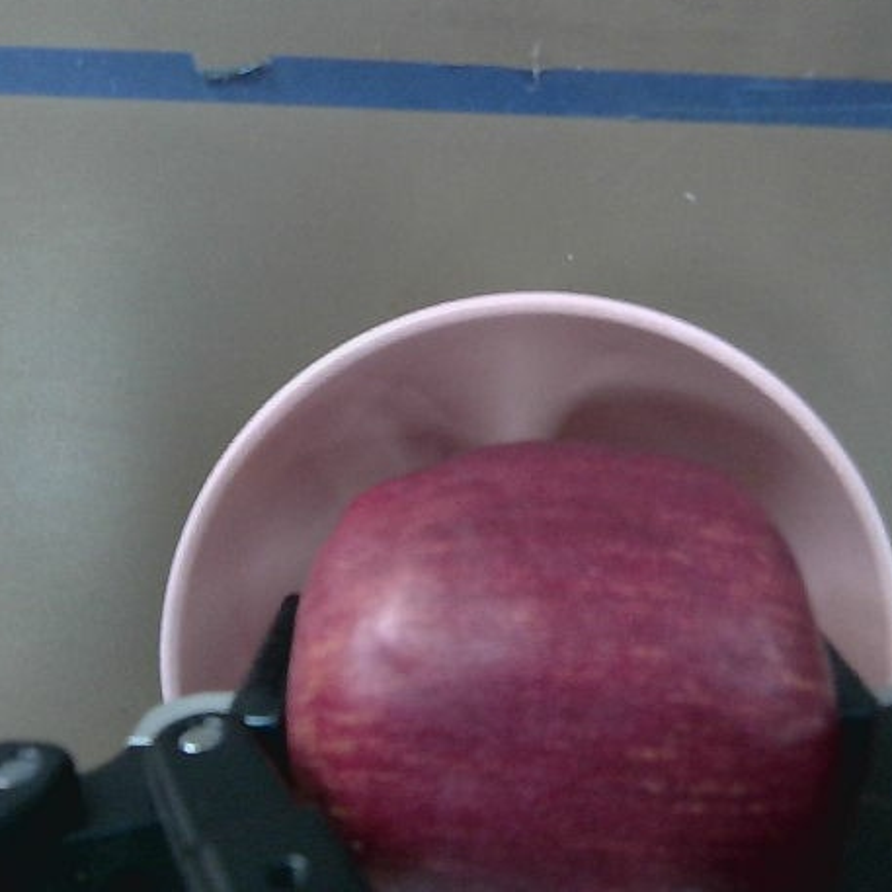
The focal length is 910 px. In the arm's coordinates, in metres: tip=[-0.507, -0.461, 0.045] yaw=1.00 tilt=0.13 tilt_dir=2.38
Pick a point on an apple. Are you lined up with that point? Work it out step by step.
Apple: pixel (559, 676)
Spot straight below the gripper: (534, 641)
Gap right in the picture ≈ -0.001 m
Gap up in the picture ≈ 0.015 m, ignoring height (the point only appears below the landing spot because of the viewpoint)
Picture right, in the arm's axes = (cos(yaw), sin(yaw)) = (cos(1.00), sin(1.00)) = (0.540, 0.841)
Picture up, in the arm's axes = (-sin(yaw), cos(yaw)) = (-0.841, 0.540)
Move = gap right × picture right + gap up × picture up = -0.001 × (0.540, 0.841) + 0.015 × (-0.841, 0.540) = (-0.013, 0.007) m
New position = tip + move = (-0.507, -0.461) + (-0.013, 0.007) = (-0.520, -0.454) m
Length of the move = √((-0.013)² + 0.007²) = 0.015 m
Lined up (within 0.02 m)? 0.015 < 0.02, so yes
